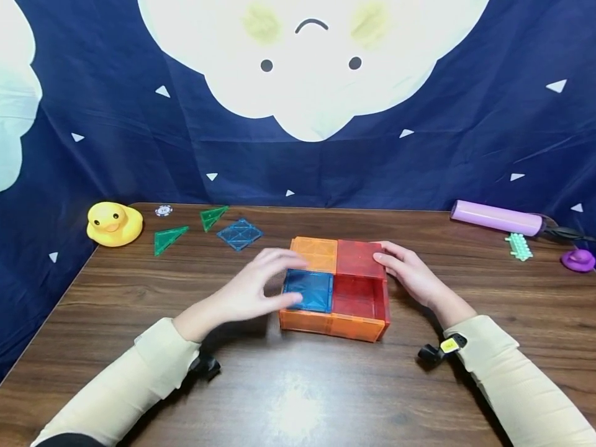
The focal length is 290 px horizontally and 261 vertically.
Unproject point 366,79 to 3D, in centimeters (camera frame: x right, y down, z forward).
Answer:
(10.8, -25.0, 46.3)

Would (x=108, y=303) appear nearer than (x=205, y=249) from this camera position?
Yes

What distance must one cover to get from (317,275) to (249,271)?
0.403 feet

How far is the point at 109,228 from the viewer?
0.567 meters

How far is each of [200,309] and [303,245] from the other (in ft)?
0.683

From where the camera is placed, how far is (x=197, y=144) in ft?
1.848

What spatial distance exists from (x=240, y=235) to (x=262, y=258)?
0.702 ft

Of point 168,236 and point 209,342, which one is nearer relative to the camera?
point 209,342

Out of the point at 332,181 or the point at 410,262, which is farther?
the point at 332,181

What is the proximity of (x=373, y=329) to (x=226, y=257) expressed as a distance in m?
0.317

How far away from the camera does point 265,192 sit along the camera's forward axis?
675mm

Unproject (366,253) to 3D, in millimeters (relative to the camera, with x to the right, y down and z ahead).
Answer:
(117, 57, 501)

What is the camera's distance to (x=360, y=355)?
0.464 meters

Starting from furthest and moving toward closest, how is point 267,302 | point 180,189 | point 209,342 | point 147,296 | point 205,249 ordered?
point 180,189, point 205,249, point 147,296, point 209,342, point 267,302

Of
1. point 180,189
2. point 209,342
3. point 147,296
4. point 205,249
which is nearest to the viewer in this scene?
point 209,342

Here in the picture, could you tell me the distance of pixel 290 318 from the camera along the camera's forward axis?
45.0 cm

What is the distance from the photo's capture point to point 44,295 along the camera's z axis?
1.702ft

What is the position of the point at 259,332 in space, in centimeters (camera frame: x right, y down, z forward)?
(-6.6, 20.3, 49.0)

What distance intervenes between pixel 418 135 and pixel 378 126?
8.8 cm

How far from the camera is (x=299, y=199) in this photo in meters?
0.703

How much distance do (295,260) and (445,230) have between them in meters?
0.400

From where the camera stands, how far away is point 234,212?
0.691 metres

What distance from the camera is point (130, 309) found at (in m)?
0.506
